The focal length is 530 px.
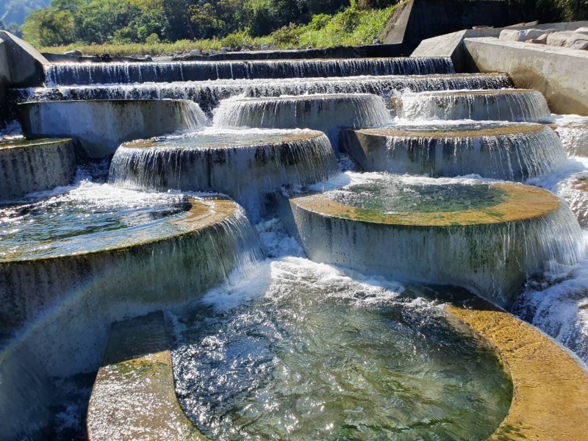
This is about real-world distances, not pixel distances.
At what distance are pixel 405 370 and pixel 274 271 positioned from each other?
1978 mm

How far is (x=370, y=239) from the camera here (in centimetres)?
487

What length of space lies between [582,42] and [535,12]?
6.49 metres

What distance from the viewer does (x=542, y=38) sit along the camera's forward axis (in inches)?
436

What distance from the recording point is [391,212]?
5.21 m

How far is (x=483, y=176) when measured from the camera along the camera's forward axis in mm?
6863

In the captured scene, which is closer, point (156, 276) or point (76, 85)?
point (156, 276)

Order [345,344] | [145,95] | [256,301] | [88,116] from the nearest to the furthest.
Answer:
[345,344]
[256,301]
[88,116]
[145,95]

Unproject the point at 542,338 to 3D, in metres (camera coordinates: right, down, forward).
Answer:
(1.74, 0.83, 3.73)

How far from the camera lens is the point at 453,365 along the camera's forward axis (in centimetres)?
356

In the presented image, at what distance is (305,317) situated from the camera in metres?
4.24

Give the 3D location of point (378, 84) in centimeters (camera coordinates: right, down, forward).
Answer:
(157, -252, 982)

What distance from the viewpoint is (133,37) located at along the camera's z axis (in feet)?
120

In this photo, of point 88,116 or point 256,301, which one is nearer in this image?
point 256,301

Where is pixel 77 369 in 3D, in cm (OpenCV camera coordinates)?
(-165, 113, 404)

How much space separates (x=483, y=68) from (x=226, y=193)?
25.6 feet

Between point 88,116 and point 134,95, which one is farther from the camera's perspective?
point 134,95

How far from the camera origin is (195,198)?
5930 millimetres

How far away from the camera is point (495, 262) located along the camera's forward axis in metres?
4.65

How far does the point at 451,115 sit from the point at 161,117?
15.3 feet

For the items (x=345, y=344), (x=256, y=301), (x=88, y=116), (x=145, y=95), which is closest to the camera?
(x=345, y=344)

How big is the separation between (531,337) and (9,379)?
3593 millimetres

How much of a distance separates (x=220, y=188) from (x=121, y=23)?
38487mm
